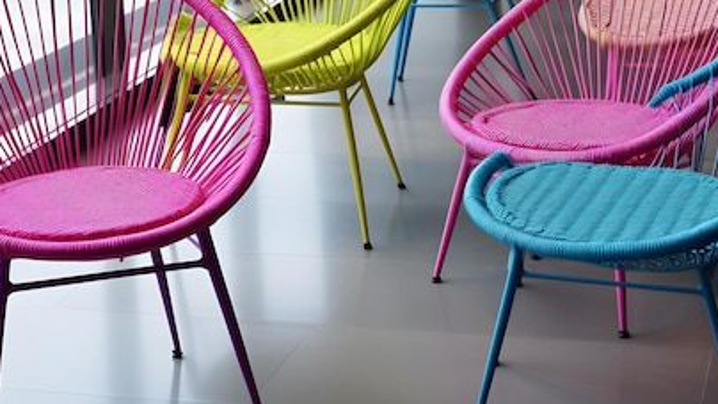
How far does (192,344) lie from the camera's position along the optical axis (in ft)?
9.57

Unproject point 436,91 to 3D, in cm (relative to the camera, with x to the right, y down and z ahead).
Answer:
(25, -36, 485)

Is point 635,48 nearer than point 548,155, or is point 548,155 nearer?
point 548,155

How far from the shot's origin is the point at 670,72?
127 inches

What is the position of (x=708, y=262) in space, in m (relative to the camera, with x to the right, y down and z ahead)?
(0.52, 0.09, 2.24)

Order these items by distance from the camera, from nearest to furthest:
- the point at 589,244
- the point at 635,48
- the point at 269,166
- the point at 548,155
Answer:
the point at 589,244 → the point at 548,155 → the point at 635,48 → the point at 269,166

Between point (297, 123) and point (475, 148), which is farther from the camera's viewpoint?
point (297, 123)

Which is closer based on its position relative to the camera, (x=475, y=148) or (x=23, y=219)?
(x=23, y=219)

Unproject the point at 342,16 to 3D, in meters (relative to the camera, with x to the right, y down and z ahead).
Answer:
(-0.04, -0.47, 3.83)

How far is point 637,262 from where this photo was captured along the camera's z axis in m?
2.24

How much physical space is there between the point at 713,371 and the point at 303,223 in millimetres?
1194

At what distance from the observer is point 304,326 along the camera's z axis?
3.00m

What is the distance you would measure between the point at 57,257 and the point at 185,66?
3.35ft

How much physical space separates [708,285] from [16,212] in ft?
3.57

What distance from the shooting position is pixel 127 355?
288 centimetres

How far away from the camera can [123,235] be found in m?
2.29

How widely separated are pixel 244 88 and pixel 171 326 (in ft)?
1.56

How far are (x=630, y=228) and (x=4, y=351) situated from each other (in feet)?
4.15

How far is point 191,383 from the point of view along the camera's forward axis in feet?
9.02

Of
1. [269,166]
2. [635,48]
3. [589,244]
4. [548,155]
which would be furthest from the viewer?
[269,166]

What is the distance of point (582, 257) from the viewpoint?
87.6 inches

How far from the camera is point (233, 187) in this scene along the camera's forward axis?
92.9 inches

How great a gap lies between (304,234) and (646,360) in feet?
3.32
